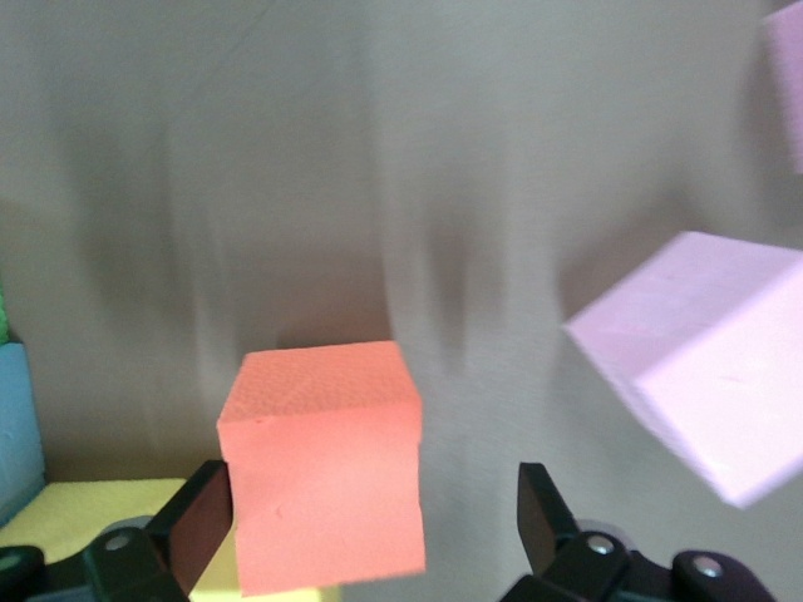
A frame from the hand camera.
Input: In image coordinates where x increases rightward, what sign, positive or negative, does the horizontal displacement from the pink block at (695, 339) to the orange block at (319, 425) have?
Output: negative
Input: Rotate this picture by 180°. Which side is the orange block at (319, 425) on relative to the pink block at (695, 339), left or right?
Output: right
